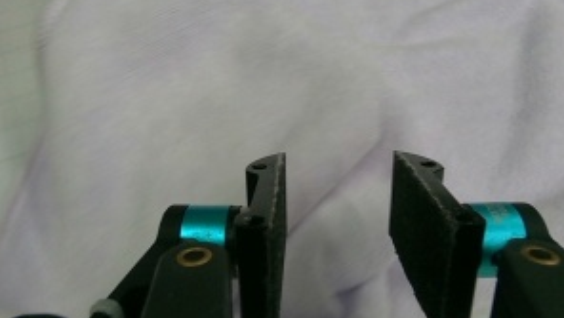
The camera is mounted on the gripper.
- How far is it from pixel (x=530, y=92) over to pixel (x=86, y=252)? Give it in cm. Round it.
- 22 centimeters
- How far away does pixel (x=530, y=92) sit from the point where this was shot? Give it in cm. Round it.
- 21 centimeters
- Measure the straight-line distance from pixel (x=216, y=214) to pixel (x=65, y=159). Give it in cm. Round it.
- 14 centimeters
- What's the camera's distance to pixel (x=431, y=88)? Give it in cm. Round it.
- 21 centimeters
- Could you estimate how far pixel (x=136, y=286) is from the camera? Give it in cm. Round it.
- 7 centimeters
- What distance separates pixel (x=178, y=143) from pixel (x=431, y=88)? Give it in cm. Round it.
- 13 centimeters
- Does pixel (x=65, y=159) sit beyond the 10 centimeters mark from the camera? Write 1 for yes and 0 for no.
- 1
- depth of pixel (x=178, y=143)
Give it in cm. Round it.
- 20 centimeters
